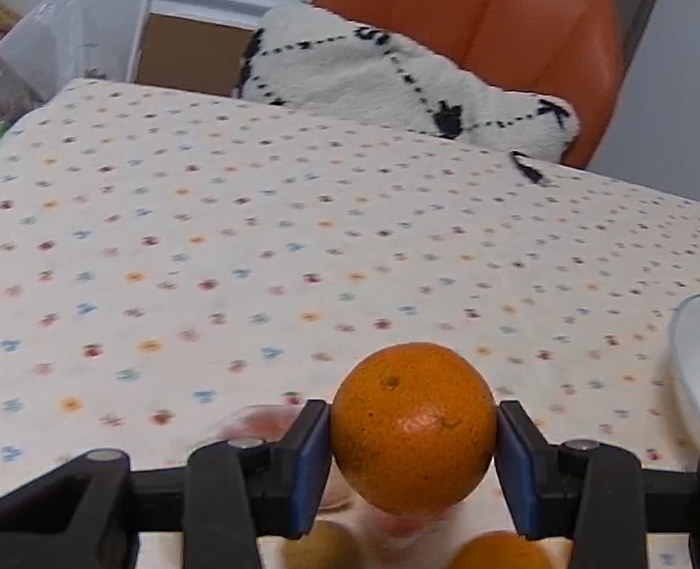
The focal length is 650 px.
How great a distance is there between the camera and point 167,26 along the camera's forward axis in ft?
4.914

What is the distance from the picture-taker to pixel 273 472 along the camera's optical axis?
0.109 meters

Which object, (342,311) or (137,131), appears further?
(137,131)

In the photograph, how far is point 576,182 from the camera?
548 millimetres

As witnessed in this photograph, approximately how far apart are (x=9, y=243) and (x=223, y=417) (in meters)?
0.152

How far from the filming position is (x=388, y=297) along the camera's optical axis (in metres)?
0.346

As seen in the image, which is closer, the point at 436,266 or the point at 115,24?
the point at 436,266

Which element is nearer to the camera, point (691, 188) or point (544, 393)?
point (544, 393)

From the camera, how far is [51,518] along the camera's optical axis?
86 millimetres

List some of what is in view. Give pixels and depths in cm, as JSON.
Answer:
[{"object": "white fluffy cushion", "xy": [397, 82], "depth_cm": 84.4}, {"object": "orange chair", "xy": [492, 4], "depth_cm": 91.9}, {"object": "brownish round fruit", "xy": [324, 553], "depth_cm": 19.4}]

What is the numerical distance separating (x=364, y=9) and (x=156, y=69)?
2.773 ft

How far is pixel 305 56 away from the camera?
2.743 feet

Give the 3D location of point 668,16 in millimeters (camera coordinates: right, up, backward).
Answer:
(879, 755, -1542)

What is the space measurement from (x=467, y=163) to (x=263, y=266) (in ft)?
0.789

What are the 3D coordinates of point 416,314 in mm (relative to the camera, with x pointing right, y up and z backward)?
(35, -16, -338)

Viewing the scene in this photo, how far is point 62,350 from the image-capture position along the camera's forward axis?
258 mm

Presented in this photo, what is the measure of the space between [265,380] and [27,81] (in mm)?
1439

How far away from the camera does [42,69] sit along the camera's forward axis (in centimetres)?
136.7
